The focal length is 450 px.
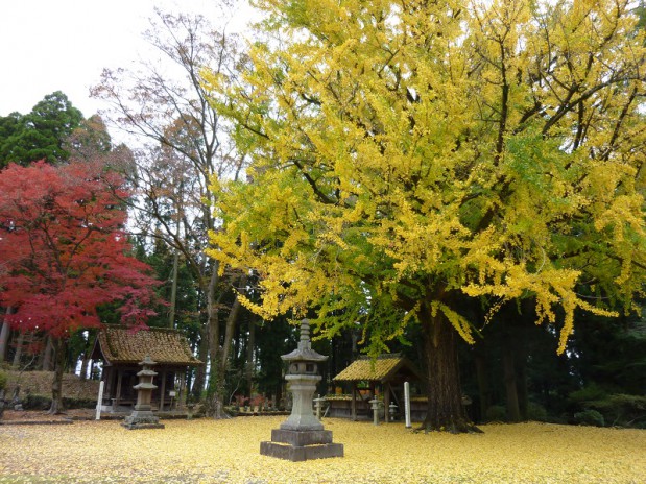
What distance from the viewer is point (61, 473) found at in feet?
17.5

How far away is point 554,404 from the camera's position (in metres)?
15.6

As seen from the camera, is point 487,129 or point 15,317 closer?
point 487,129

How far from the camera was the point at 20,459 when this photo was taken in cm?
626

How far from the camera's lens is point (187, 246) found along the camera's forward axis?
16906mm

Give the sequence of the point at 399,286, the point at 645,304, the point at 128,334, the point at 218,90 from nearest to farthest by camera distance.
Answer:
the point at 218,90, the point at 399,286, the point at 645,304, the point at 128,334

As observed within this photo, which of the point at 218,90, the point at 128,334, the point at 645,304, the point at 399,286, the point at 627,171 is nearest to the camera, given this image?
the point at 627,171

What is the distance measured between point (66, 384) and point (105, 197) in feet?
25.8

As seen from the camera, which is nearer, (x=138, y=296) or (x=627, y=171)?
(x=627, y=171)

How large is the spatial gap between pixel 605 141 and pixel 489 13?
272 cm

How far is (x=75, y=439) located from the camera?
853 centimetres

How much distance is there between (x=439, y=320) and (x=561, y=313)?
5622 mm

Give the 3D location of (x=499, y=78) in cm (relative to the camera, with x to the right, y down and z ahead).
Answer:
(262, -242, 673)

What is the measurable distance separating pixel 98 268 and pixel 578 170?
1375 centimetres

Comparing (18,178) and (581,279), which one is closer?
(581,279)

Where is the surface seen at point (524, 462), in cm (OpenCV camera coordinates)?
(265, 290, 598)

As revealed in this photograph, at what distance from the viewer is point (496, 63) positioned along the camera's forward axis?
6512 millimetres

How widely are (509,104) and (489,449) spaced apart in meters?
5.35

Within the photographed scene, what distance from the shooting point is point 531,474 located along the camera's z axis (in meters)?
5.27

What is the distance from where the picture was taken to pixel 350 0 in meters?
8.16

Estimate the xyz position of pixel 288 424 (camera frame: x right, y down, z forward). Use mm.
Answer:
(-525, 2774, 6918)

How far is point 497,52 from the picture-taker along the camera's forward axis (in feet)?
21.4

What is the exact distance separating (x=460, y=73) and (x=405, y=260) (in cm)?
295
